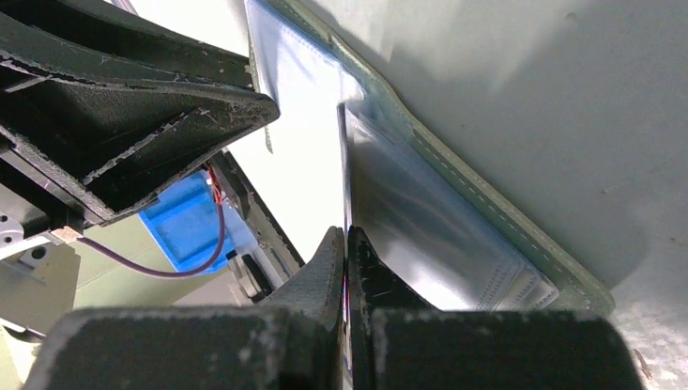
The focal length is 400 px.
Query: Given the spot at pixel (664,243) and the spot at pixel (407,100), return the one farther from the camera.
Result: spot at pixel (407,100)
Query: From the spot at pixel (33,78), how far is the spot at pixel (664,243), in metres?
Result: 0.166
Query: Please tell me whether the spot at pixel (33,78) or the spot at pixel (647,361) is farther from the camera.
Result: spot at pixel (33,78)
